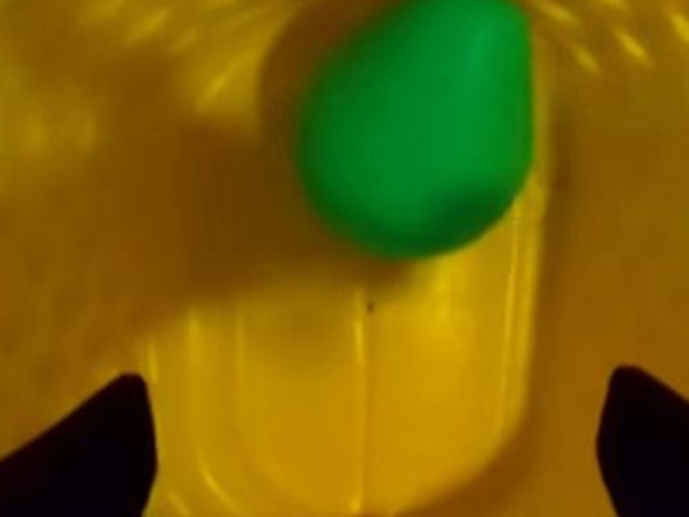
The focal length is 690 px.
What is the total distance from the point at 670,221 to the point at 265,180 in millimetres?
126

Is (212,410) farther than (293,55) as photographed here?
Yes

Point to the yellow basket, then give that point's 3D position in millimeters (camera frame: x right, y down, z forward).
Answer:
(41,200), at (-67, -13, 140)

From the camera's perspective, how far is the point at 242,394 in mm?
235

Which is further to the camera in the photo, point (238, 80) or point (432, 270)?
point (432, 270)

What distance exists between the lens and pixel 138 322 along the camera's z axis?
0.198 metres

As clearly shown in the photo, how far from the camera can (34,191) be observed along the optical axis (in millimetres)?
137

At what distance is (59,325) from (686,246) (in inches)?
6.57

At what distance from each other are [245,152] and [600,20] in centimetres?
11.4

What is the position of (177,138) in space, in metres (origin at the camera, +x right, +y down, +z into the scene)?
(-0.049, -0.035, 0.192)

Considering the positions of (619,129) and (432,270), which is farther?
(432,270)

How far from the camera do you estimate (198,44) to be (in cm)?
17.4

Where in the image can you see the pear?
[423, 110]

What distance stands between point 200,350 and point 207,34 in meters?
0.106

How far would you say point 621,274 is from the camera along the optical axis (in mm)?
202

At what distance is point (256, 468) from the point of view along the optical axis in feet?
0.786

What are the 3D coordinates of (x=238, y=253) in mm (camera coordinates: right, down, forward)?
(-35, -2, 224)

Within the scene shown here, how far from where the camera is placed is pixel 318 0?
0.608ft

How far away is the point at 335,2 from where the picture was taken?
0.616 ft
